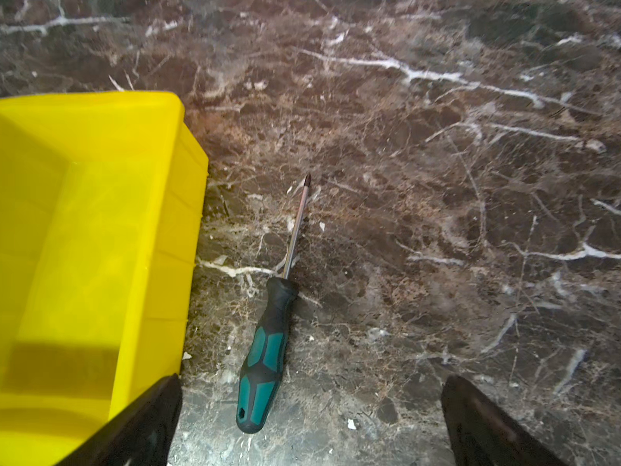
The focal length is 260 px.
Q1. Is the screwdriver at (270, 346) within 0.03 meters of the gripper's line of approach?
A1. No

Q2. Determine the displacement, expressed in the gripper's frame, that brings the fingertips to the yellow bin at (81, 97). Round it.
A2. Left 19 centimeters, up 9 centimeters, forward 18 centimeters.

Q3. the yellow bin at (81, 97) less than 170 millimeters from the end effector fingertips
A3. No

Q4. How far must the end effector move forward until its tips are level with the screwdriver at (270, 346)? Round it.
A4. Roughly 8 centimeters.

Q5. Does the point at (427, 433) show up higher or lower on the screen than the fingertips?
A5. Lower.

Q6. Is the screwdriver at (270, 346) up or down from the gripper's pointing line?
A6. Down.

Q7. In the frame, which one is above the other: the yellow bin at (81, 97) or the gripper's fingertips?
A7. The yellow bin at (81, 97).

